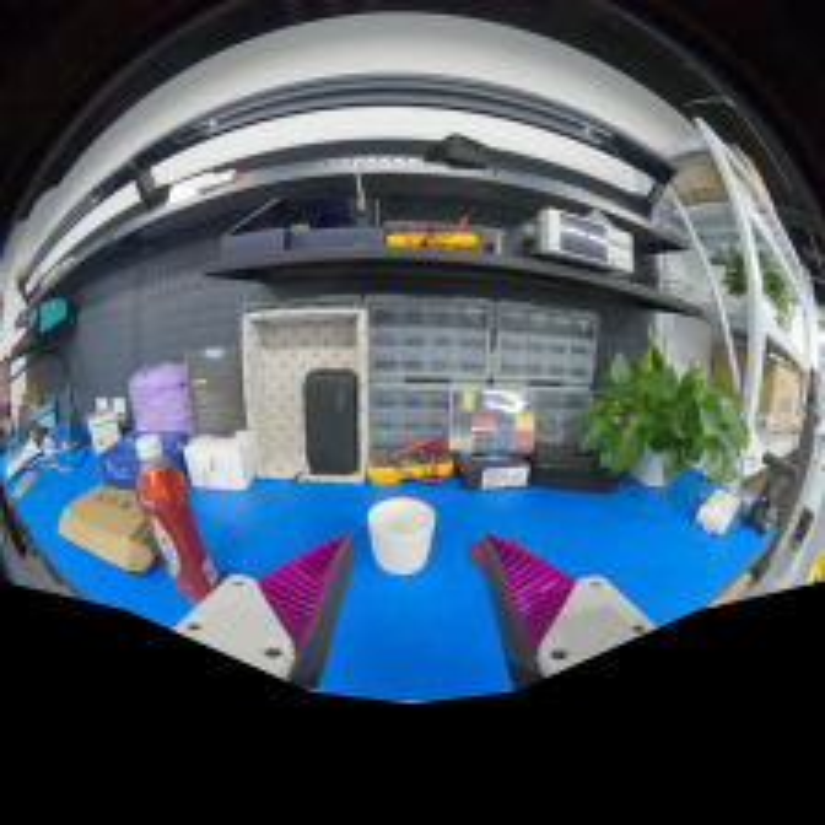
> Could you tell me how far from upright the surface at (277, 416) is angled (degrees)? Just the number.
0
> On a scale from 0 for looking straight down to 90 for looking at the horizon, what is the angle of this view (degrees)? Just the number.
74
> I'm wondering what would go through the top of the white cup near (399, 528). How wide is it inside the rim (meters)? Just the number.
0.078
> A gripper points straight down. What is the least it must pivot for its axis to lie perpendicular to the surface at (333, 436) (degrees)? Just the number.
87
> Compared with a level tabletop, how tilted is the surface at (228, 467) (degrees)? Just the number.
89
